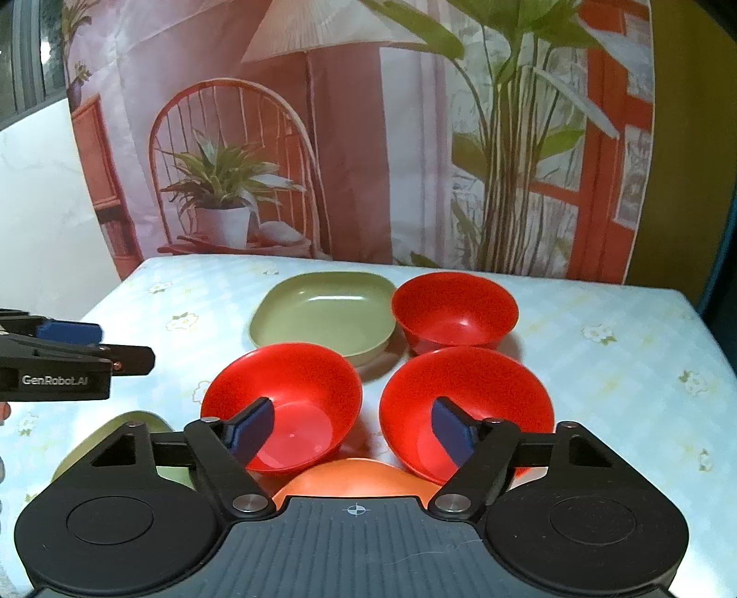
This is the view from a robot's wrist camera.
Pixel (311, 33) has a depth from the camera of 37 centimetres.
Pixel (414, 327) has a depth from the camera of 34 centimetres.
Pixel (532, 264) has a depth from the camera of 47 centimetres.
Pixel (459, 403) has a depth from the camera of 26 centimetres.
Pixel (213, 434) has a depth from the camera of 8 centimetres.
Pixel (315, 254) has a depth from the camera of 62 centimetres.
